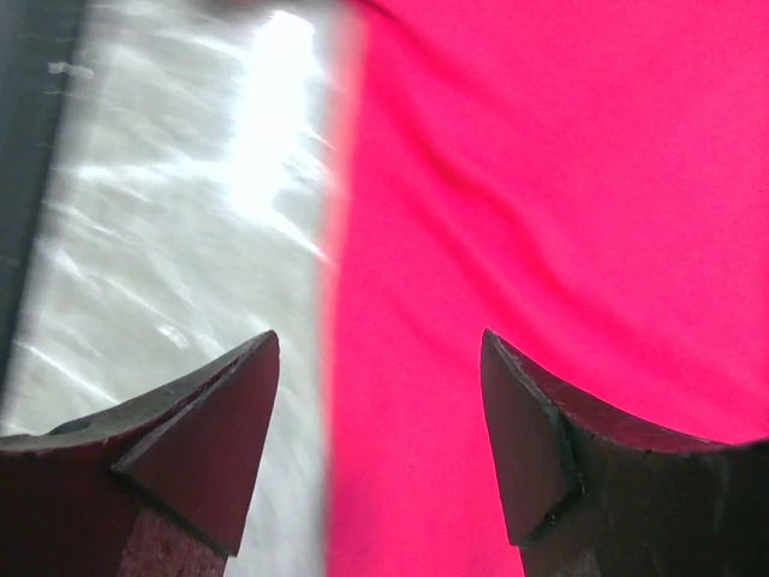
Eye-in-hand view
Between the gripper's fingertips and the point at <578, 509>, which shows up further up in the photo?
The gripper's fingertips are further up in the photo.

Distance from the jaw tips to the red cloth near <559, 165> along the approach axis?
Still 13.9 cm.

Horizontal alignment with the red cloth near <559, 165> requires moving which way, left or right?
Confirmed: right.

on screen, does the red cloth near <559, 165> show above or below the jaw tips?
In the picture, the red cloth near <559, 165> is above the jaw tips.

